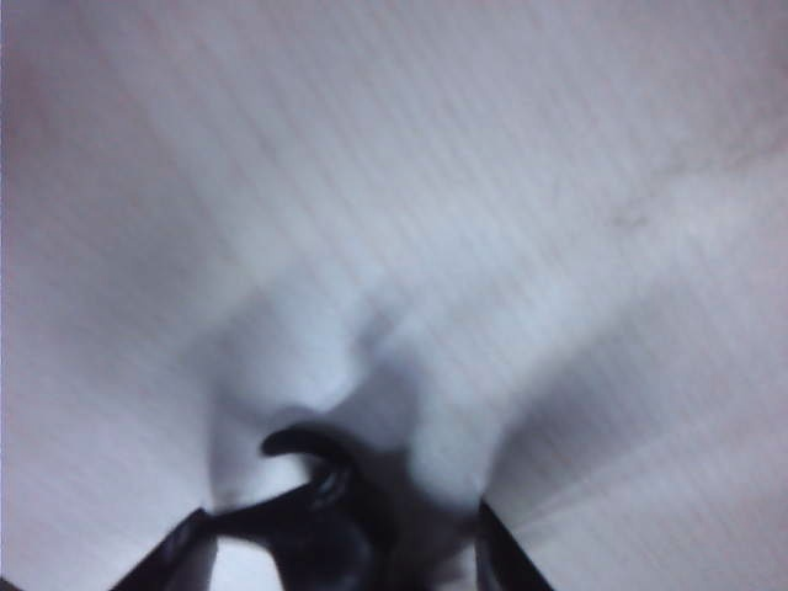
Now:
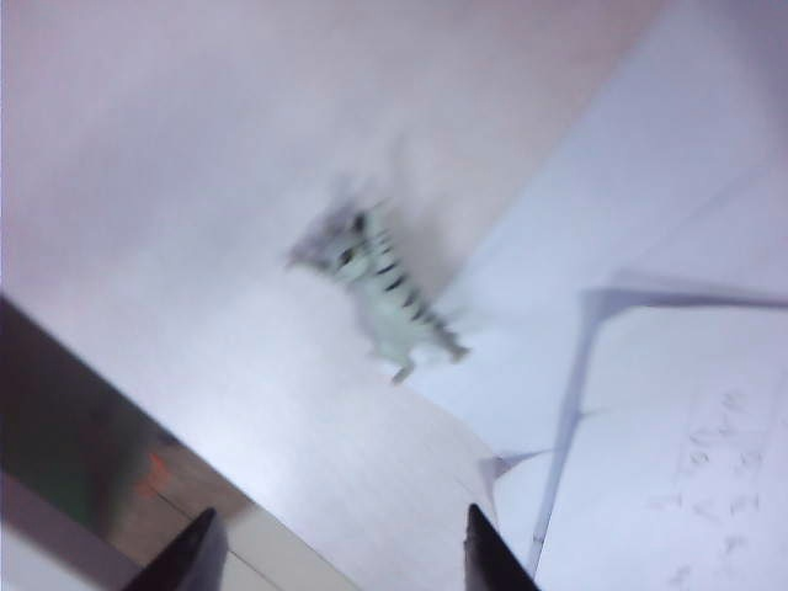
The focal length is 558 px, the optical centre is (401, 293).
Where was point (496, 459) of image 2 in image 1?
out of view
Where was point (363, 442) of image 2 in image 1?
out of view
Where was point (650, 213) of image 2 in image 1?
out of view
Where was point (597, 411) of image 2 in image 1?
out of view
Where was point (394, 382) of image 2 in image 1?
out of view
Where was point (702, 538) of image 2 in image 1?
out of view
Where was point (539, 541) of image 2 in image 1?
out of view
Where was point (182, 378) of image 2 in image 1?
out of view
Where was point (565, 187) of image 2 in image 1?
out of view
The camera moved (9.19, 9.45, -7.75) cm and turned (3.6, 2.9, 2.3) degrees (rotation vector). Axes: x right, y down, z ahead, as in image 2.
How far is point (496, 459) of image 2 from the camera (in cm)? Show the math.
Match in image 1: out of view, so can't triangulate
Estimated depth ≈ 21.7 cm
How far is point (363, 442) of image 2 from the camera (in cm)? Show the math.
Match in image 1: out of view, so can't triangulate
Estimated depth ≈ 21.6 cm
